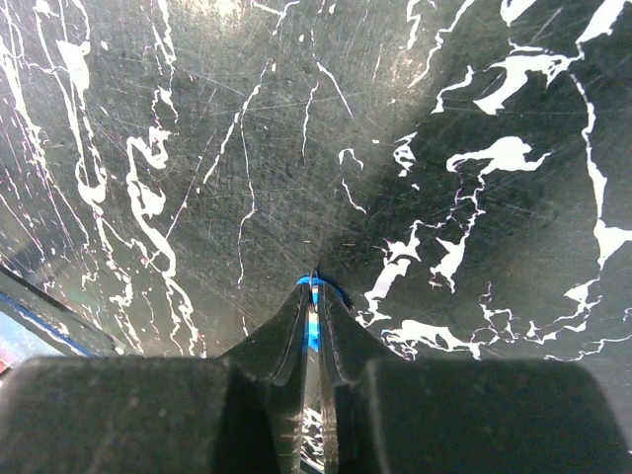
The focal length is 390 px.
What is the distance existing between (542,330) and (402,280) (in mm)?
47

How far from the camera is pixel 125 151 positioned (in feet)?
0.553

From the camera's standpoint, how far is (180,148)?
0.151 m

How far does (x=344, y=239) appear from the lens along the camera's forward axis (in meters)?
0.140

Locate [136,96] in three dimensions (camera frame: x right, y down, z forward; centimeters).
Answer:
(-6.8, -5.5, 14.5)

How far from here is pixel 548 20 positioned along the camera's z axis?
7.7 centimetres

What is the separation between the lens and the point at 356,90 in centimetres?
10.5

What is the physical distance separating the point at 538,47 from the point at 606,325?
3.22 inches

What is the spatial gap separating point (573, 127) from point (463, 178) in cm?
2.7

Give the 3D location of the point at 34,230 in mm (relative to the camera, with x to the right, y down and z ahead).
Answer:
(-203, -7, 275)

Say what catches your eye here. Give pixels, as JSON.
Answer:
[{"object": "small blue key", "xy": [313, 331]}]

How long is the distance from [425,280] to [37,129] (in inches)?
7.84

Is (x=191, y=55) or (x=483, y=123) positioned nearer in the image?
(x=483, y=123)

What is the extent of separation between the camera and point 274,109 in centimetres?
12.1

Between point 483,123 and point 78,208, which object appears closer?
point 483,123

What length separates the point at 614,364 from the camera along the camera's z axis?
4.67 inches

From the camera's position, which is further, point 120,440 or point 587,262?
point 587,262

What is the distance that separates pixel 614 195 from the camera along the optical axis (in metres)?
0.091
